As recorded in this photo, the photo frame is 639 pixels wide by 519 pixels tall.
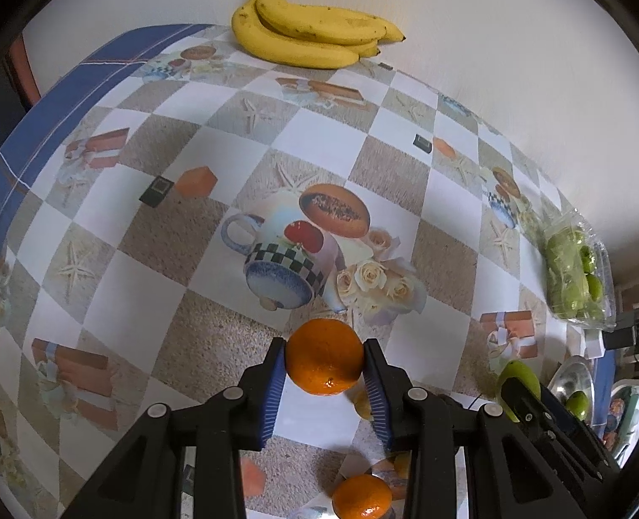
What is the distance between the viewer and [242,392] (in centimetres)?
7.1

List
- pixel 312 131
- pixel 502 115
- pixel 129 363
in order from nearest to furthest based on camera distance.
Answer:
pixel 129 363, pixel 312 131, pixel 502 115

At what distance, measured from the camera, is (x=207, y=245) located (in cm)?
15.8

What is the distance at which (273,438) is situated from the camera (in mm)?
127

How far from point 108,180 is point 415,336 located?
272 mm

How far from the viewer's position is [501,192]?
0.244 metres

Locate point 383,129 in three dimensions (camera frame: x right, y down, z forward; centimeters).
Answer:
(6.3, -12.9, 22.7)

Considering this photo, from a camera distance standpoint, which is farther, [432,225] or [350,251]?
[432,225]

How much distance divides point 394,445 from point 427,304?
134 millimetres

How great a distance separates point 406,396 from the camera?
0.223 feet

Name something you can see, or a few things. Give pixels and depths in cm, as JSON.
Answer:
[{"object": "small yellowish fruit", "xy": [362, 403], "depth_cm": 13.0}]

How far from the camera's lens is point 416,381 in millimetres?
156

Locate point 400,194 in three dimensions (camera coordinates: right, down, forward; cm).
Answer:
(6.7, -5.4, 20.3)

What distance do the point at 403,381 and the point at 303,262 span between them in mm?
105

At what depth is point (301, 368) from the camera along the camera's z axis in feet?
0.329

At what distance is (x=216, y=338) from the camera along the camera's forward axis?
0.141 meters

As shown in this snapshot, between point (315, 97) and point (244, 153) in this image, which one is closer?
point (244, 153)

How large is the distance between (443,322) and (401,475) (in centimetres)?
11.5
